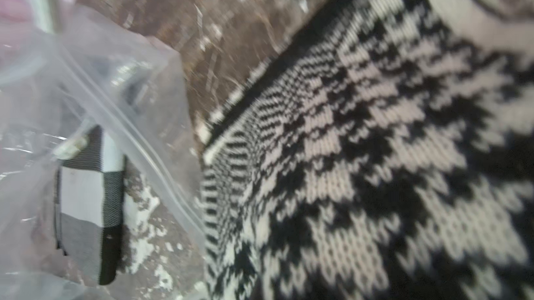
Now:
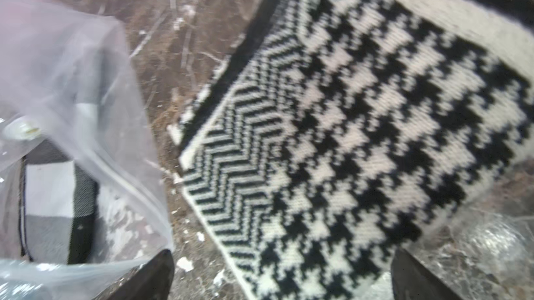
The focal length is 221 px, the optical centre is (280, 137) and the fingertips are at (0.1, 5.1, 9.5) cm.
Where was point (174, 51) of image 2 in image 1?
[200, 72]
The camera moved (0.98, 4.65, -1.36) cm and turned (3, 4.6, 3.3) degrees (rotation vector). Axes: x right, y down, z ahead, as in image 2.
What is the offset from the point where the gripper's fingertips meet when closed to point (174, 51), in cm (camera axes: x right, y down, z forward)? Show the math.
Same point in image 1: (200, 72)
Lens distortion: small
With the camera's turn undone = (200, 72) rotated by (-3, -4.6, -3.3) degrees = (177, 88)
Shift in y = 88 - 51 = 37 px
Pixels from centre = 88 - 137 = -49 px
Depth = (focal length × move down - pixels from centre × move ahead) / shift = (221 × 4.65 - (-49) × (-1.36)) / 37 = (1027.65 - 66.64) / 37 = 961.01 / 37 = 26.0 cm
Right of the camera ≈ -12.5 cm
Down from the camera ≈ -9.4 cm
From the fingertips = (right, down, depth) - fingertips = (-12.5, -9.4, 26.0) - (0.1, 5.1, 9.5) = (-12.6, -14.5, 16.5) cm
Between the fingers? no
